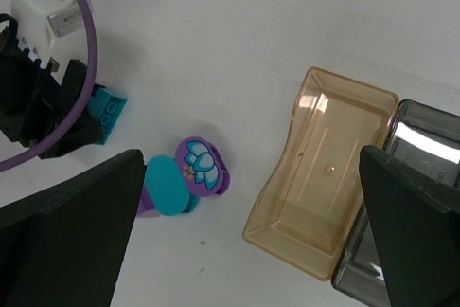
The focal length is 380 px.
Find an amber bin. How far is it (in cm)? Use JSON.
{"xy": [305, 208], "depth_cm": 36.7}
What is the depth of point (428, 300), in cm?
8.8
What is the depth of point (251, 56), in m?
0.413
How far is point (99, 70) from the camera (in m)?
0.470
